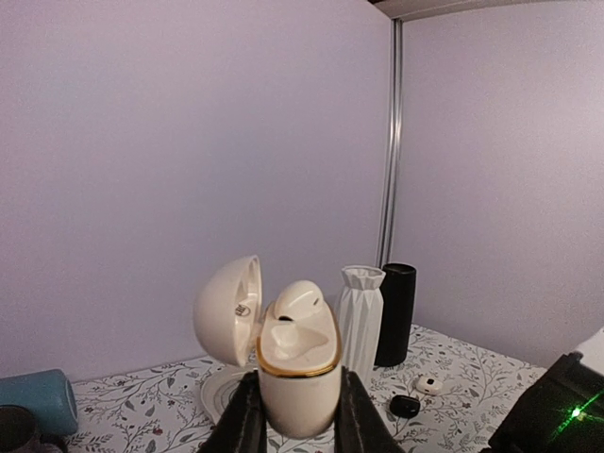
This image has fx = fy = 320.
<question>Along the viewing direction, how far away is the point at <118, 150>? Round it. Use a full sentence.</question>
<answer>The camera sees the point at <118, 150> at a depth of 46 centimeters.</answer>
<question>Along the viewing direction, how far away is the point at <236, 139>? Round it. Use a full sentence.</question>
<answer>The camera sees the point at <236, 139> at a depth of 61 centimeters.</answer>
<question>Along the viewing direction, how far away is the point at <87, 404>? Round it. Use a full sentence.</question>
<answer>The camera sees the point at <87, 404> at a depth of 39 centimeters.</answer>
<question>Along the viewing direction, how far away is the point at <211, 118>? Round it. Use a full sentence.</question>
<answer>The camera sees the point at <211, 118> at a depth of 57 centimeters.</answer>
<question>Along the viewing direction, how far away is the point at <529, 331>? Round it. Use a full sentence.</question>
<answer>The camera sees the point at <529, 331> at a depth of 64 centimeters.</answer>
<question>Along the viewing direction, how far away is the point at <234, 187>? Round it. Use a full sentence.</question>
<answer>The camera sees the point at <234, 187> at a depth of 62 centimeters.</answer>
